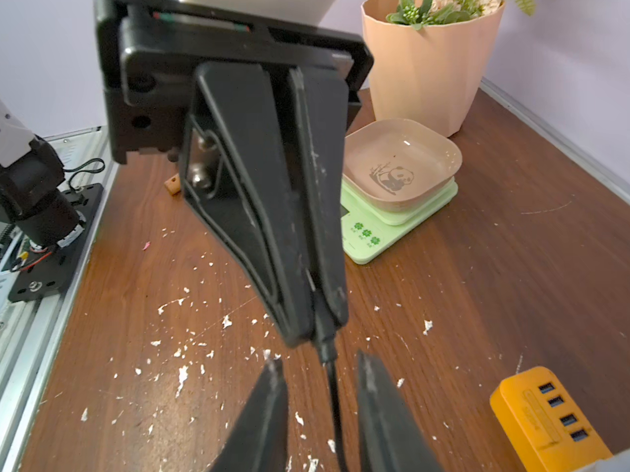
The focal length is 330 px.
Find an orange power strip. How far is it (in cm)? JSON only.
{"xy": [553, 437], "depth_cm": 24.4}
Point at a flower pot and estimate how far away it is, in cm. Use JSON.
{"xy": [430, 63], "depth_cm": 44.5}
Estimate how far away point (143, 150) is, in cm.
13.5
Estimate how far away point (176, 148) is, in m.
0.14
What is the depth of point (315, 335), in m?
0.10
